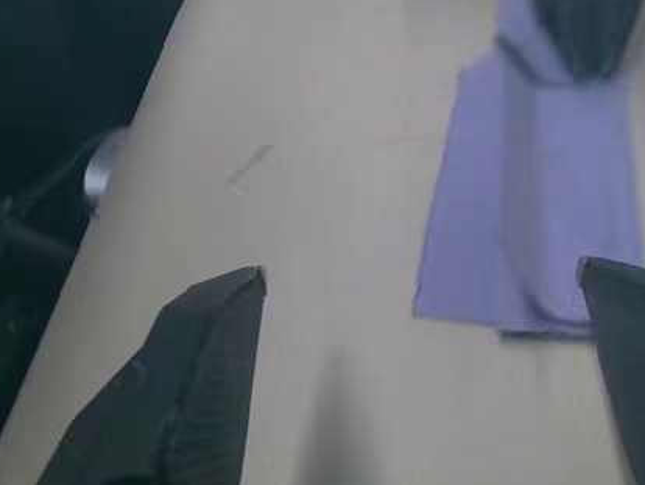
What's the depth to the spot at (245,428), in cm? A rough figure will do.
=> about 10 centimetres
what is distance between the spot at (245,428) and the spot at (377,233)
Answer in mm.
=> about 65 millimetres
